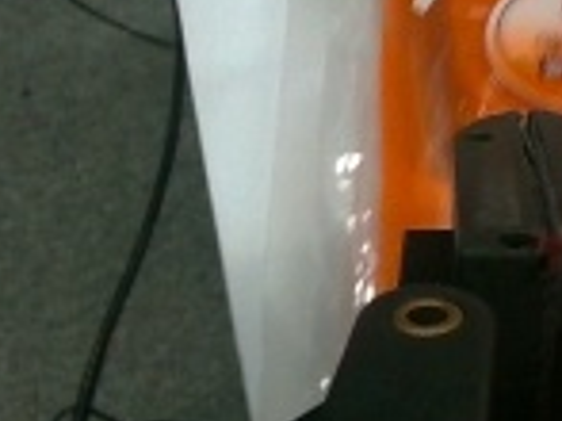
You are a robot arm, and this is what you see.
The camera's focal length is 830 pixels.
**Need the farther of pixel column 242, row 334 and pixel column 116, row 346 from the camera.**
pixel column 116, row 346

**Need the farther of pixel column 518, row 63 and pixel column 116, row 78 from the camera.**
pixel column 116, row 78

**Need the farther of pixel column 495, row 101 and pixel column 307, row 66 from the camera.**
pixel column 307, row 66

